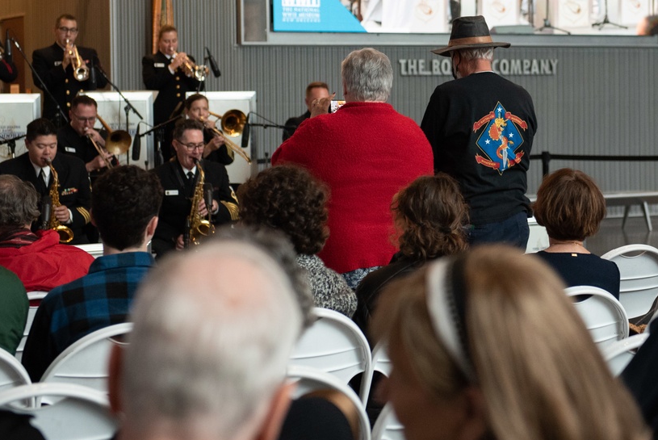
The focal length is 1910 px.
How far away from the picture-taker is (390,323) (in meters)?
2.01

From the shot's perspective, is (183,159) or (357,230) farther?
(183,159)

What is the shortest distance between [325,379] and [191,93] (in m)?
12.8

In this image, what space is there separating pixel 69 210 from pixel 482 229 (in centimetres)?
456

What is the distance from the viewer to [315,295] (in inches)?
210

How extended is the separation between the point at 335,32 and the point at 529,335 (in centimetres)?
1785

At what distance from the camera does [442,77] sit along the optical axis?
67.6ft

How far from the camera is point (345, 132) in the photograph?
7.07 m

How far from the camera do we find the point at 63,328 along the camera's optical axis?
4886mm

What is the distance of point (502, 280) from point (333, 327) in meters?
2.98

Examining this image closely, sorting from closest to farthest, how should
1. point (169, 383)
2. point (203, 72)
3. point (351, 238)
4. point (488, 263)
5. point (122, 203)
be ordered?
1. point (169, 383)
2. point (488, 263)
3. point (122, 203)
4. point (351, 238)
5. point (203, 72)

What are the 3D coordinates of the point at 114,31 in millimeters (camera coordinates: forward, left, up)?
(18263, 2060, 1812)

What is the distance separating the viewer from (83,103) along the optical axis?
1348 cm

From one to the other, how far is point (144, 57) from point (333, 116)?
9.98m

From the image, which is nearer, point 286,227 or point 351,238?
point 286,227

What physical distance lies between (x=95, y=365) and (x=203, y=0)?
14.6 m

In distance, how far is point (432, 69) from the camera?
20.5m

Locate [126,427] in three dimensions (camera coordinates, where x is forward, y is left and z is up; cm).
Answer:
(161, 17, -17)

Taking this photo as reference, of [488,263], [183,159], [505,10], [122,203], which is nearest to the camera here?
[488,263]

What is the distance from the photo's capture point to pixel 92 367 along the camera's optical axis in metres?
4.45

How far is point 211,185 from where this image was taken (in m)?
11.6

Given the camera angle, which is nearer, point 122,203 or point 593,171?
point 122,203

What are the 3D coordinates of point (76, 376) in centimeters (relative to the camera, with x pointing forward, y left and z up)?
(443, 59, -36)
